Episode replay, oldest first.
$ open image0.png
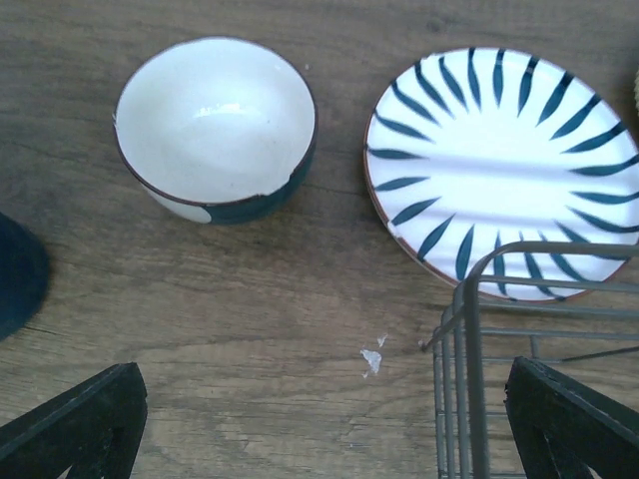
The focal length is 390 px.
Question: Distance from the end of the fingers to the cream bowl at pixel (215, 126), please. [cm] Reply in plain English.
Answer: 23 cm in a straight line.

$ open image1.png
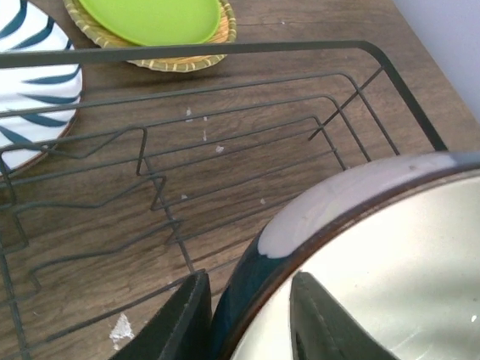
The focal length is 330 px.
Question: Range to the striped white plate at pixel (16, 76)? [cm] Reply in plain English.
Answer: Around 27 cm.

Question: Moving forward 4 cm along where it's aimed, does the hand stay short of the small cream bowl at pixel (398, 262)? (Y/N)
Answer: N

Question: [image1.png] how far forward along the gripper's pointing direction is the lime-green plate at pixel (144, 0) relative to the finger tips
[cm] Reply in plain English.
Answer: 32 cm in the pointing direction.

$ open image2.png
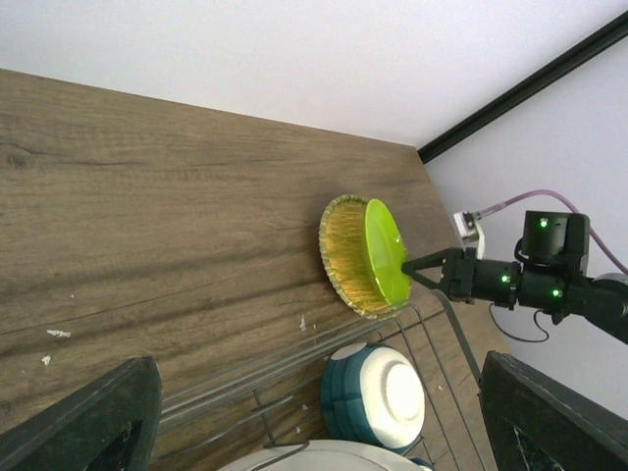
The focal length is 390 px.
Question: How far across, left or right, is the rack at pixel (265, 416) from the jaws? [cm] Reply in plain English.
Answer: 5 cm to the left, roughly.

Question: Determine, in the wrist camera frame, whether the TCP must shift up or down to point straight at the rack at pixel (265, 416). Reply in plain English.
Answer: Nudge it down.

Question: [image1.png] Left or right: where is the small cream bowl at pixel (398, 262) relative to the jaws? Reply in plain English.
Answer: The answer is right.

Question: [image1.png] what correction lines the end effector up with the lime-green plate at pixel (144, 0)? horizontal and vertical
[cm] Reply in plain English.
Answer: Correction is 11 cm to the left and 9 cm up.

